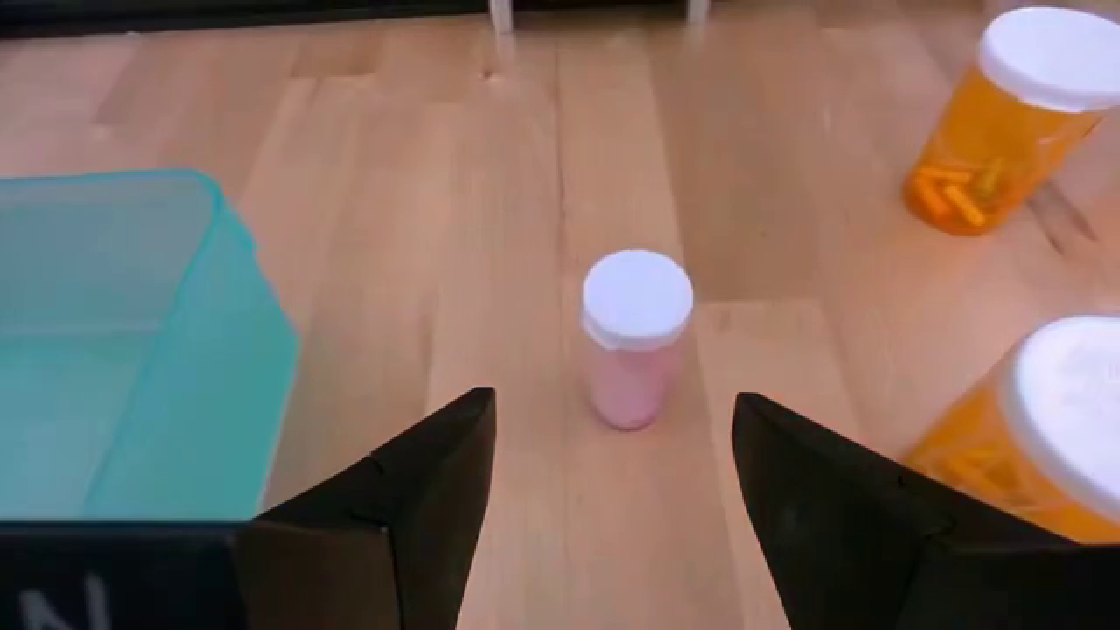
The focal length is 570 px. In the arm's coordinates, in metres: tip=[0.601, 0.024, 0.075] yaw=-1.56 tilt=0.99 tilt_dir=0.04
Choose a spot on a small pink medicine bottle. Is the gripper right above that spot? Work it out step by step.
Small pink medicine bottle: pixel (637, 338)
Where the gripper would land: (612, 529)
Gap right in the image ≈ 0.006 m
Gap up in the image ≈ 0.028 m
Image right, in the arm's axes = (cos(yaw), sin(yaw)) = (cos(-1.56), sin(-1.56)) = (0.011, -1.000)
Image up, in the arm's axes = (-sin(yaw), cos(yaw)) = (1.000, 0.011)
Move = gap right · image right + gap up · image up = 0.006 · (0.011, -1.000) + 0.028 · (1.000, 0.011) = (0.028, -0.006) m
New position = tip + move = (0.601, 0.024) + (0.028, -0.006) = (0.629, 0.018) m
Length of the move = √(0.028² + (-0.006)²) = 0.029 m
Lined up (within 0.02 m)? 0.029 ≥ 0.02, so no
